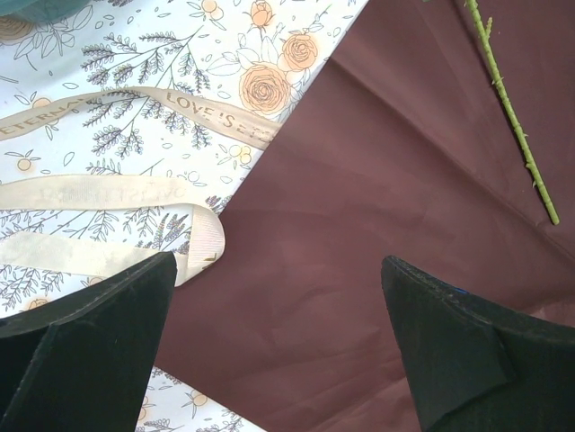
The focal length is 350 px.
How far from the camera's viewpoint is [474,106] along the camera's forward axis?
296mm

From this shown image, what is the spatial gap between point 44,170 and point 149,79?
0.322 ft

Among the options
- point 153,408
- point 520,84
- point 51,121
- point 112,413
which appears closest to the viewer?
point 112,413

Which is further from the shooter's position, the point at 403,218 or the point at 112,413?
the point at 403,218

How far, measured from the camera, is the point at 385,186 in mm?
288

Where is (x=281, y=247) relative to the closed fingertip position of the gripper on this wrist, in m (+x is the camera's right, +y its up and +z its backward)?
(0.002, -0.004, -0.129)

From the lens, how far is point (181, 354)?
0.27 meters

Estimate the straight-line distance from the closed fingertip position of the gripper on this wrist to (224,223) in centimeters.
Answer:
12.7

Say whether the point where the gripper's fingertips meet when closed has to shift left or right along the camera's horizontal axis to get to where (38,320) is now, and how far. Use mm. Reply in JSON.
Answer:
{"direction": "left", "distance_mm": 52}

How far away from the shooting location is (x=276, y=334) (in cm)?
28.2

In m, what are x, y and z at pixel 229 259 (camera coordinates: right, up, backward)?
(-0.039, -0.031, -0.272)

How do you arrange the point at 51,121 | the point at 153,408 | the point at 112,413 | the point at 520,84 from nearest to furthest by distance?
the point at 112,413, the point at 51,121, the point at 153,408, the point at 520,84

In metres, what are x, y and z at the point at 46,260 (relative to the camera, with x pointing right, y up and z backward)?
(-0.169, -0.030, -0.251)

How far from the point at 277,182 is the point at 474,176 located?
0.565ft

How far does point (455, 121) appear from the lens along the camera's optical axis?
294 millimetres

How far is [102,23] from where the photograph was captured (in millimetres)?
245

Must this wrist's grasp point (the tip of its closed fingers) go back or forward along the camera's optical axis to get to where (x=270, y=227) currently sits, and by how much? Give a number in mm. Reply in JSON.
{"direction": "forward", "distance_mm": 125}

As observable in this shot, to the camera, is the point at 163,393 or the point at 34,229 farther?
the point at 163,393

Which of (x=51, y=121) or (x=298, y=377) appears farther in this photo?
(x=298, y=377)

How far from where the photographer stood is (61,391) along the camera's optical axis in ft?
0.24

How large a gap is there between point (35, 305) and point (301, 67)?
26.4 centimetres

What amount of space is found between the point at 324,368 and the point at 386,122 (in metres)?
0.21

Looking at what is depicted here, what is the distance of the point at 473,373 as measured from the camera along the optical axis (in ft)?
0.26

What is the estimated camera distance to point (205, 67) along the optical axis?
0.26m

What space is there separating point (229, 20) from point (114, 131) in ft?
0.39

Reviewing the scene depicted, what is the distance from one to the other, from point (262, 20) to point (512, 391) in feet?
0.90

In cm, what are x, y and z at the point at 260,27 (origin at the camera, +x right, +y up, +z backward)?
(-1.5, 14.4, -26.3)
